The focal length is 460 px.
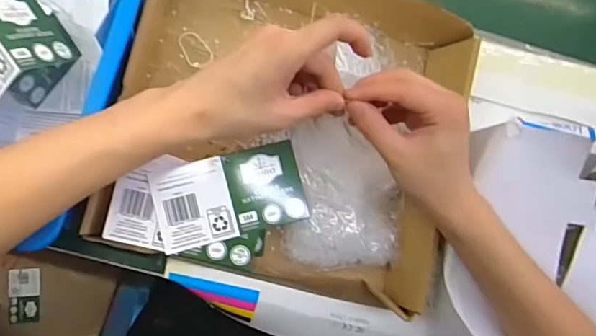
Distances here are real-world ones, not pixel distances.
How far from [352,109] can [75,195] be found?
0.718ft

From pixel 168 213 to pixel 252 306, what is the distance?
0.454 feet

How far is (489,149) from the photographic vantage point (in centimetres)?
43.4

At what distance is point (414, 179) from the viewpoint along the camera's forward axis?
382mm

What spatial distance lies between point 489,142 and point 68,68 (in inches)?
15.55

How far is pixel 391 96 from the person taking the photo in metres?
0.36

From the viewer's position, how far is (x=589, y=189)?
418 millimetres

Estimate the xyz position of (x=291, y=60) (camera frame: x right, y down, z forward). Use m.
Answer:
(-0.005, -0.074, 0.325)

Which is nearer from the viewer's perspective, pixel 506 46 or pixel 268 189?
pixel 268 189

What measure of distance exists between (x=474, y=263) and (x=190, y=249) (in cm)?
23.5

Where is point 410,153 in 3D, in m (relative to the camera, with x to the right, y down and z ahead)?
(0.086, -0.011, 0.375)

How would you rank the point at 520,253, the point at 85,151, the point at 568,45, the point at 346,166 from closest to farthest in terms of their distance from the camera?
the point at 85,151
the point at 520,253
the point at 346,166
the point at 568,45

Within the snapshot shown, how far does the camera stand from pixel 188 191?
0.38 metres

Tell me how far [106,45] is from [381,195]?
282mm

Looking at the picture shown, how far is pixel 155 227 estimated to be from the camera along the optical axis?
0.38 m

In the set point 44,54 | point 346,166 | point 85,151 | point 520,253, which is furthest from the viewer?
point 346,166

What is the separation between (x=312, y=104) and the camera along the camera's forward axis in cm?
36.4

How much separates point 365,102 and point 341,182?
0.10 metres

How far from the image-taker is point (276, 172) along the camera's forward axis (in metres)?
0.40

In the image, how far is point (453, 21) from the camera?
18.82 inches

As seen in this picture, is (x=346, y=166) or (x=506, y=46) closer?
(x=346, y=166)

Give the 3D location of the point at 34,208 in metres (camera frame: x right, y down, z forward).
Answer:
(-0.176, 0.027, 0.291)

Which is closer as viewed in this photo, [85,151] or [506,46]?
[85,151]
